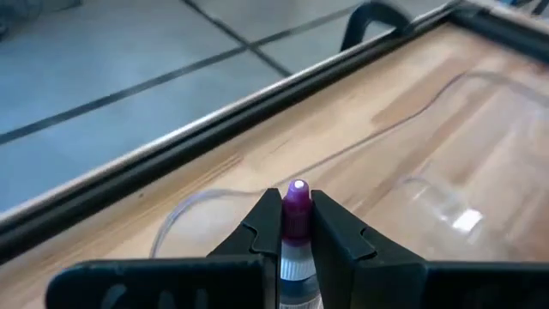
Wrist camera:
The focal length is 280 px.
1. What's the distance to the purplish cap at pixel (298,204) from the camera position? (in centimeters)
9.4 centimeters or so.
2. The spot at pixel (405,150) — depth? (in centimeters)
That's 27.9 centimeters.
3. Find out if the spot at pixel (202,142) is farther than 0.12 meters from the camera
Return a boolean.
true
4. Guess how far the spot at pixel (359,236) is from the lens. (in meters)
The spot at pixel (359,236) sits about 0.069 meters away.
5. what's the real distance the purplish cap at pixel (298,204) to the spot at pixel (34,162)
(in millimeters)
I get 1666 millimeters.
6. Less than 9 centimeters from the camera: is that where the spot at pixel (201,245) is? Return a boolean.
false
